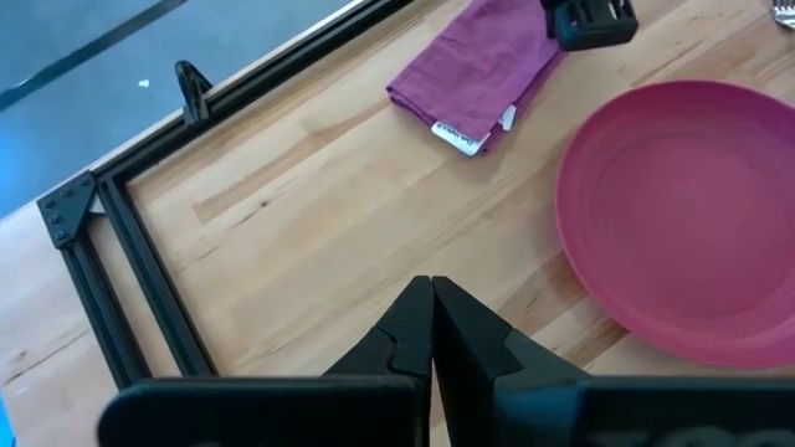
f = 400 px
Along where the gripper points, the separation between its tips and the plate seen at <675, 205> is 254 mm.
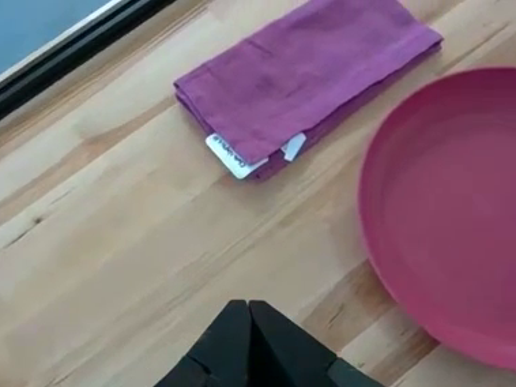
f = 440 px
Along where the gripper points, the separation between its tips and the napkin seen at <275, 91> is 336 mm.
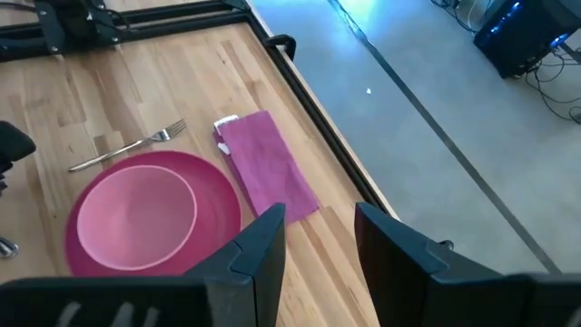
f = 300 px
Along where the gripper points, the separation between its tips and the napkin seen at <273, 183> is 413 mm.
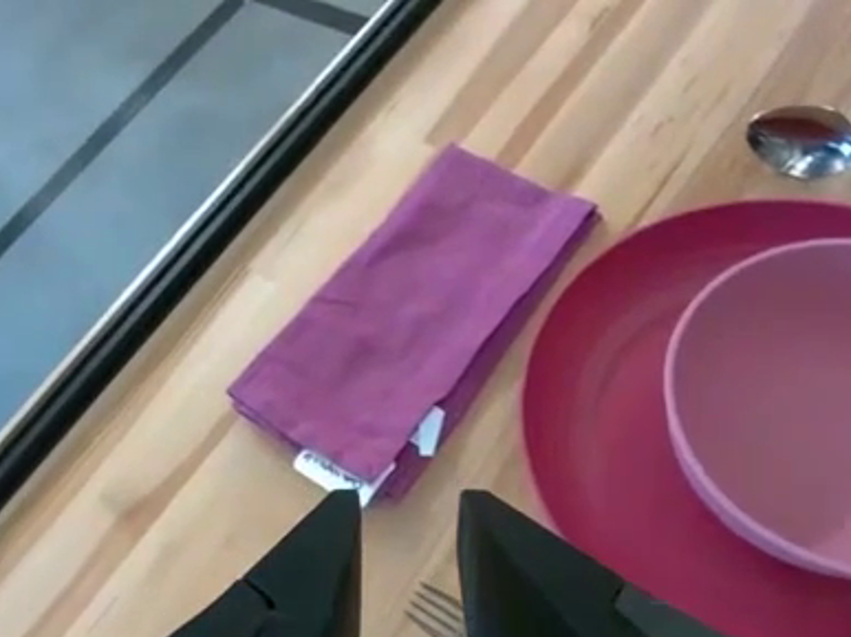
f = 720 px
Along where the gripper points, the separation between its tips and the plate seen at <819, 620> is 167 mm.
